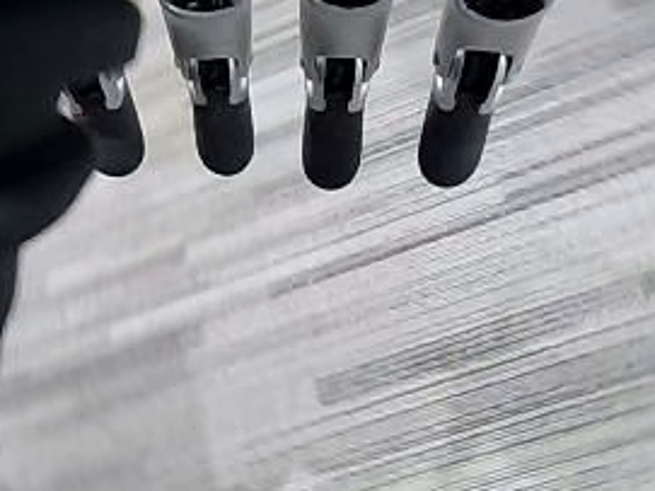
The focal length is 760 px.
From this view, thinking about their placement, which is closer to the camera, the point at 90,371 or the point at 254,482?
the point at 254,482

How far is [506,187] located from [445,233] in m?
0.07

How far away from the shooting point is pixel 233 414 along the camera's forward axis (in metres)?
0.67

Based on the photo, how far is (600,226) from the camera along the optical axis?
2.221ft

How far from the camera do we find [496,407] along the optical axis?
0.61 metres

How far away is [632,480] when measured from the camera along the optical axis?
560 millimetres

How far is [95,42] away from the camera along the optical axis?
7.0cm

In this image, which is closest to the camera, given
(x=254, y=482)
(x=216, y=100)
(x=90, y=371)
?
(x=216, y=100)

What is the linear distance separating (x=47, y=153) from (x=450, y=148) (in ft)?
0.35

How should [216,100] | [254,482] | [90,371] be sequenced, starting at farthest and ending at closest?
[90,371] → [254,482] → [216,100]

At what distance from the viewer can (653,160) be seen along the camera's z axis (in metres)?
0.70

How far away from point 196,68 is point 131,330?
628 millimetres

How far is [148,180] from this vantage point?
2.805 ft

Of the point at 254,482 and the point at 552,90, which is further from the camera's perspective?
the point at 552,90

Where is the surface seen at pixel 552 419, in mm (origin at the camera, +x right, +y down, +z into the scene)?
(177, 138, 598)

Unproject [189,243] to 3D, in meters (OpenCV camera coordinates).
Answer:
(-0.144, -0.002, 0.791)

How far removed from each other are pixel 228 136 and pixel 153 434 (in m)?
0.56

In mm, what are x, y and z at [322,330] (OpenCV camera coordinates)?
(-4, 78, 694)

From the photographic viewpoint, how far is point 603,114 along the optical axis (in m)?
0.73

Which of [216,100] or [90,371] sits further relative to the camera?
[90,371]

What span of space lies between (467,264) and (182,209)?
31.3 centimetres

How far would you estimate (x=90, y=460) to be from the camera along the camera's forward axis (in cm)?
68.7

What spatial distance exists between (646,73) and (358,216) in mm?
289
